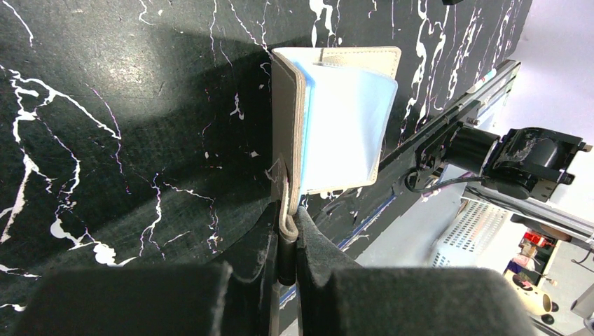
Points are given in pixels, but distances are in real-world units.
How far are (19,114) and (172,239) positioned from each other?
95 millimetres

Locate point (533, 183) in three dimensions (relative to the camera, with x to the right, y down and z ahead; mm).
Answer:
(300, 15, 371)

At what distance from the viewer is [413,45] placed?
0.925 ft

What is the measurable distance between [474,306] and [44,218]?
154mm

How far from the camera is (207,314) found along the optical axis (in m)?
0.031

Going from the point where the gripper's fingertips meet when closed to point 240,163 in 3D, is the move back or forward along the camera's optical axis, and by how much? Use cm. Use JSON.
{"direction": "forward", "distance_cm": 4.0}

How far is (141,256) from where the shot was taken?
165mm

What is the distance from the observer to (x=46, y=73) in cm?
10.6

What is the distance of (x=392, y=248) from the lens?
0.503 meters

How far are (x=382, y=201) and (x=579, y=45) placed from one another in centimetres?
47.3

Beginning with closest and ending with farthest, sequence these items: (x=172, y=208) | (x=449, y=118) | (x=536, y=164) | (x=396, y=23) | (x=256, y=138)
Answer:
(x=172, y=208) → (x=256, y=138) → (x=396, y=23) → (x=536, y=164) → (x=449, y=118)

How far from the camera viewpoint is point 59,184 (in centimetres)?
12.3

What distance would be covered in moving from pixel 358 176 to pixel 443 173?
13.40 inches

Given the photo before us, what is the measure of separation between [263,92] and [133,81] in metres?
0.072

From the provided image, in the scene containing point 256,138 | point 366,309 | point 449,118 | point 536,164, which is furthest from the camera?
point 449,118

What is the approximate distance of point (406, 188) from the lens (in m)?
0.427

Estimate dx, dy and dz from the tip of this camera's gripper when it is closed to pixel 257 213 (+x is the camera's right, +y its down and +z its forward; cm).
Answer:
(-2.2, 1.3, 7.1)

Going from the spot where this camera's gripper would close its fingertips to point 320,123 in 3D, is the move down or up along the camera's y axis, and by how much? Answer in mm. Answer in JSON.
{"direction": "up", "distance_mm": 46}

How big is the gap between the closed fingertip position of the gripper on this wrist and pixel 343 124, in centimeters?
7.0

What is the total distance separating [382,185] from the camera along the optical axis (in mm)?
366

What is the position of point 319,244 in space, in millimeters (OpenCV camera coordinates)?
(8, 22, 90)

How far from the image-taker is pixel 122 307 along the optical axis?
0.030m

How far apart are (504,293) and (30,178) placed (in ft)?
0.490

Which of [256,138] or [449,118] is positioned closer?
[256,138]

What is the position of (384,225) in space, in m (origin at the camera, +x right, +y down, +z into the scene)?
(0.129, 0.075, 0.421)

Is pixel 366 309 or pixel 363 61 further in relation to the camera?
pixel 363 61

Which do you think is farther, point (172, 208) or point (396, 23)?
point (396, 23)
